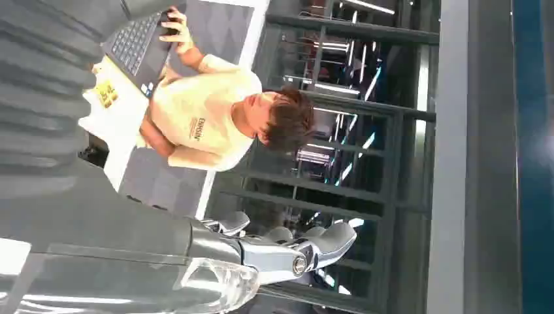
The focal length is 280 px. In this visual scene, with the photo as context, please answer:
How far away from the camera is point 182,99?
1.047 m

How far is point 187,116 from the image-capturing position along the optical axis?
1.047 meters

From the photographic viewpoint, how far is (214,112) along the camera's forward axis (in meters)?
1.030

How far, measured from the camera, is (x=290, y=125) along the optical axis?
904mm

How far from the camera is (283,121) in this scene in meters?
0.902

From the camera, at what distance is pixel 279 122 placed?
903 millimetres

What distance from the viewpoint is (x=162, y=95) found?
105.0 centimetres

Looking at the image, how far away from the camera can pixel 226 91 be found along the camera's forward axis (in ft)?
3.389

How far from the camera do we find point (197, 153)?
1063mm
